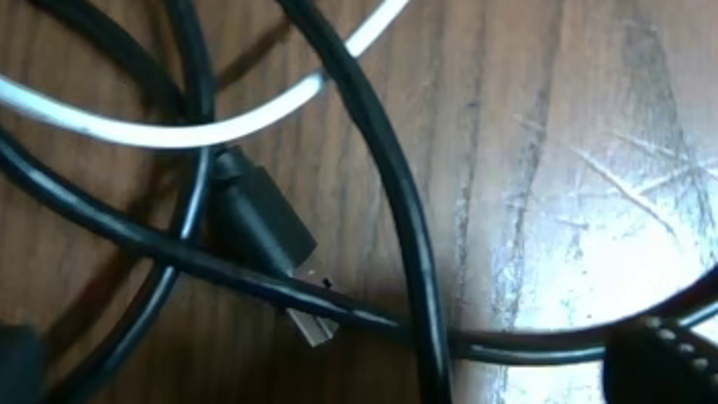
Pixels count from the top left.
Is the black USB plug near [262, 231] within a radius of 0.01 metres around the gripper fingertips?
no
